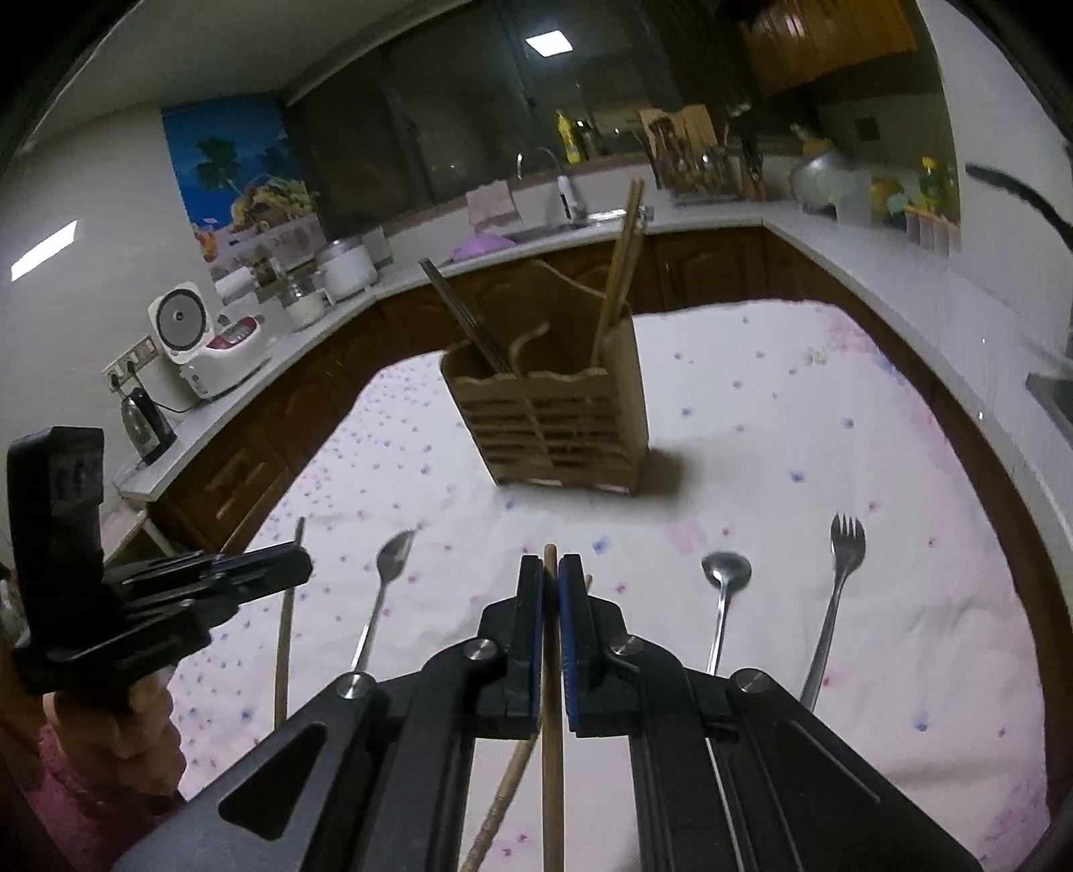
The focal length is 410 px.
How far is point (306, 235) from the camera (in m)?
1.79
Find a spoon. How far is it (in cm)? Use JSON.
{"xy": [728, 570], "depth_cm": 25.4}
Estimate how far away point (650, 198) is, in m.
1.42
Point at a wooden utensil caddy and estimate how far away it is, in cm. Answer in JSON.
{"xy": [568, 422], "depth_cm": 31.6}
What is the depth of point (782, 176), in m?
1.18
